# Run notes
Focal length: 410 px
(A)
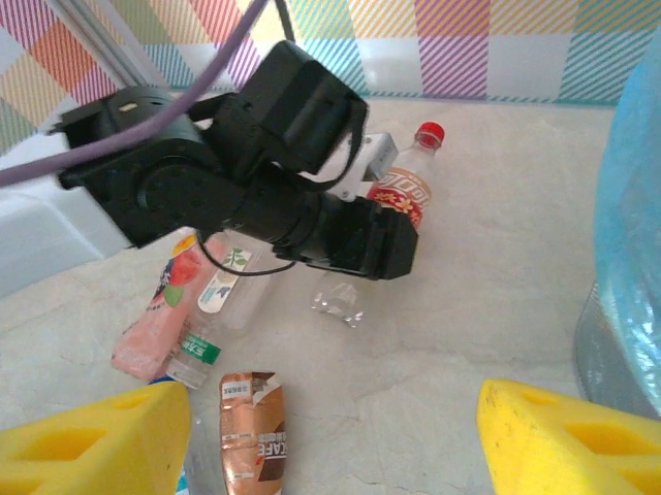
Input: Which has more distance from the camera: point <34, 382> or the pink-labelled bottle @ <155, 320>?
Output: point <34, 382>
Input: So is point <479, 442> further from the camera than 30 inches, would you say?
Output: Nope
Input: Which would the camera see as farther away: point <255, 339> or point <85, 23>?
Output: point <85, 23>
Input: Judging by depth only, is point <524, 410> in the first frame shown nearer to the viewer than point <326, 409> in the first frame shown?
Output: Yep
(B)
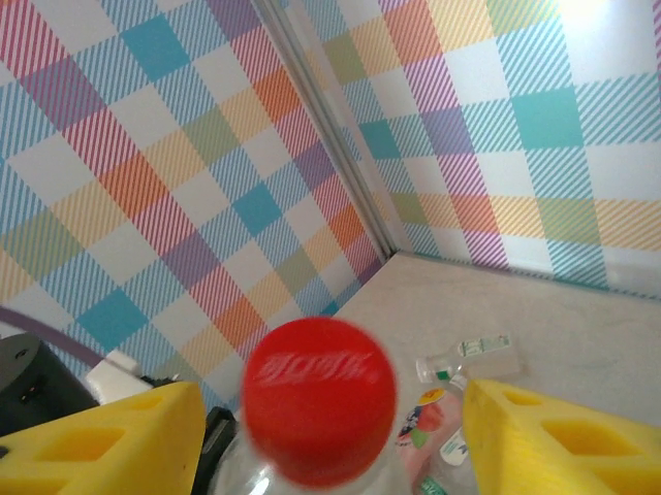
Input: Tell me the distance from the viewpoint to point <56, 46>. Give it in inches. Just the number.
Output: 25.0
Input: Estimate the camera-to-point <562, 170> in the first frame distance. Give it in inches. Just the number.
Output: 17.7
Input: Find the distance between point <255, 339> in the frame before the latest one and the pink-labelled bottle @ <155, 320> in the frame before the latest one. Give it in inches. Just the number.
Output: 4.3
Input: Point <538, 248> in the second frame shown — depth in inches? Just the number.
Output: 28.7
